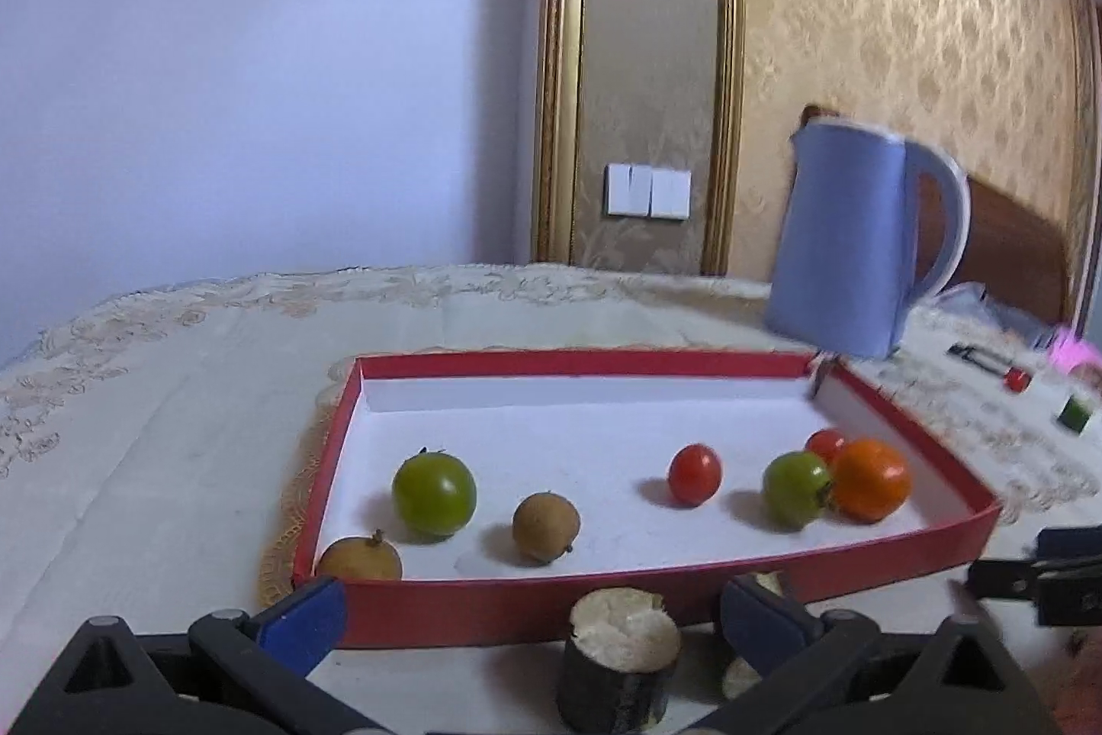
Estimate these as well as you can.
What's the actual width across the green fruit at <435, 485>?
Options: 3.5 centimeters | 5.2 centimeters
3.5 centimeters
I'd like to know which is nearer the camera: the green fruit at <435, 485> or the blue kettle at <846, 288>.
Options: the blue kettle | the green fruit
the green fruit
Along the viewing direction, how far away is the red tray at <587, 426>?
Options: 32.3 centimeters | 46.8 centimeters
32.3 centimeters
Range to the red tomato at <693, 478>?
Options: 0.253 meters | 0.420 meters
0.253 meters
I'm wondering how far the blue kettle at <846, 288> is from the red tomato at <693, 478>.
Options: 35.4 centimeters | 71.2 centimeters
35.4 centimeters
